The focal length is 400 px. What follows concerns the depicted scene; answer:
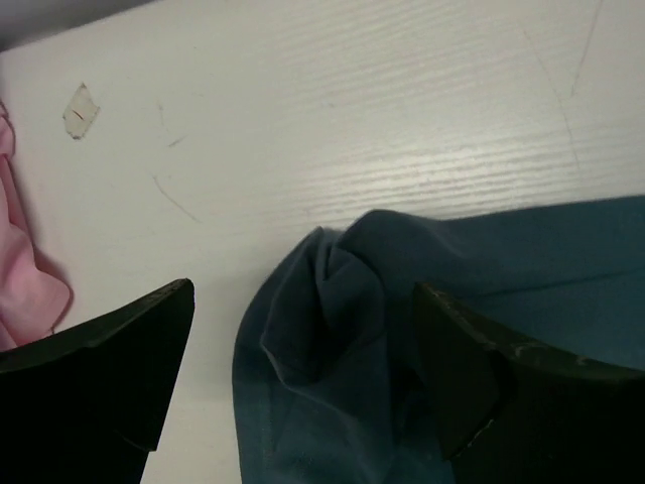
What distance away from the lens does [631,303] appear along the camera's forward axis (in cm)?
16.5

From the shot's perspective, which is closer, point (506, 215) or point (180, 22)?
point (506, 215)

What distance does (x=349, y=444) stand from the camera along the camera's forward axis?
0.184 meters

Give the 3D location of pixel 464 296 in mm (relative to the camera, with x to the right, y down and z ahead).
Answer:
(64, 22, 168)

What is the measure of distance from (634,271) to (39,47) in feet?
1.126

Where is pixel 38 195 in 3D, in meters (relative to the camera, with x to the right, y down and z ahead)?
(-0.177, -0.033, 0.251)

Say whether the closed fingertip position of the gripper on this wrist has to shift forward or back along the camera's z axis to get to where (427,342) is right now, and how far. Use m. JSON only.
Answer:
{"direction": "back", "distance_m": 0.022}

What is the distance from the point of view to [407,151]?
19.2cm

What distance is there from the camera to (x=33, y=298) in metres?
0.234

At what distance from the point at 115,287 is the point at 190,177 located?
84 millimetres

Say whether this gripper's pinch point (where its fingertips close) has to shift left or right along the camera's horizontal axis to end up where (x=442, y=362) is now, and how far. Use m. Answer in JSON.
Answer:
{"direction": "right", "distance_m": 0.042}

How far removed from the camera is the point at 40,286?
0.236 m

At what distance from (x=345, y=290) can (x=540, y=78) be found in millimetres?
130

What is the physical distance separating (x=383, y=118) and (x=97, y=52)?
0.577ft

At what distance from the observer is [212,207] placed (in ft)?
0.723

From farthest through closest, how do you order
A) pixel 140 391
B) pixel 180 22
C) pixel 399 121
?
pixel 180 22, pixel 399 121, pixel 140 391

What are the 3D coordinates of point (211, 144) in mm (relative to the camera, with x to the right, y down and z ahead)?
(-57, -56, 218)

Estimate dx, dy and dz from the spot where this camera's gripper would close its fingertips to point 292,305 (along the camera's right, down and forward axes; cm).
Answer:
(-0.4, 0.8, 1.9)

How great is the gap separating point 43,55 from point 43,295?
148 millimetres

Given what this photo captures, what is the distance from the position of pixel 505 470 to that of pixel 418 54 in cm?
17.5

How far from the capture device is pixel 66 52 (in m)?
0.239

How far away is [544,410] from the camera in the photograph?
0.203ft

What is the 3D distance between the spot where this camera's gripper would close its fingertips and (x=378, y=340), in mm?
41

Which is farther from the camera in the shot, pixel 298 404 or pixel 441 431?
pixel 298 404

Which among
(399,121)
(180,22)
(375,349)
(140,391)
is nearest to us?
(140,391)

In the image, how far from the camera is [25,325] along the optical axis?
23.2cm

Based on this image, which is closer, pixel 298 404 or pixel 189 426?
pixel 298 404
